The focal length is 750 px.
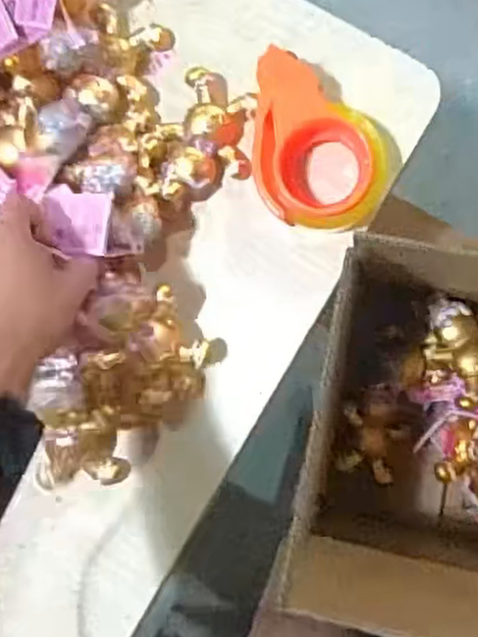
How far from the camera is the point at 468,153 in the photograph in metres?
1.303

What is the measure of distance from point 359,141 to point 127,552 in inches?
15.53

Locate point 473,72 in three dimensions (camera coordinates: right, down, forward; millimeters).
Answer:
(419, -440, 1275)

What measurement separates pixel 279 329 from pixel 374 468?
25.4cm

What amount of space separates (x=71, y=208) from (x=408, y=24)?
96.9 centimetres

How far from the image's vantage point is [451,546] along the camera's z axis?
84.5 centimetres

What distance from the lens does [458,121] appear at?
1.296 meters

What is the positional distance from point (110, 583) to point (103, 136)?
0.373m

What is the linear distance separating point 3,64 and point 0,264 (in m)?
0.205

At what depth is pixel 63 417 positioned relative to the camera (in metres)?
0.614

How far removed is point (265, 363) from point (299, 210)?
0.139 m

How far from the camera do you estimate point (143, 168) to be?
2.066 feet

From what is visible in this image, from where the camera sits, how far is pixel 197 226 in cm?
65.3

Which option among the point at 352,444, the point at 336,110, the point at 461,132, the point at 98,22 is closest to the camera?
the point at 336,110

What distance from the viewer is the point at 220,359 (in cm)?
64.8

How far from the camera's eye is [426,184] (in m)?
1.318

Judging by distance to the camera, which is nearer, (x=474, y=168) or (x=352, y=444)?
(x=352, y=444)

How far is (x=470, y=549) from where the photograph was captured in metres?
0.834

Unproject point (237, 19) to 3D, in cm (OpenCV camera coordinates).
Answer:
(-0.2, -27.2, 66.0)

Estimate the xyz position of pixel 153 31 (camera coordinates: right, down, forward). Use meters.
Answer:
(-0.075, -0.252, 0.644)

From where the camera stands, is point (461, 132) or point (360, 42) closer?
point (360, 42)

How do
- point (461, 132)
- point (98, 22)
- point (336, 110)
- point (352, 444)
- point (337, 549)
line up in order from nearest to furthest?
1. point (336, 110)
2. point (98, 22)
3. point (337, 549)
4. point (352, 444)
5. point (461, 132)
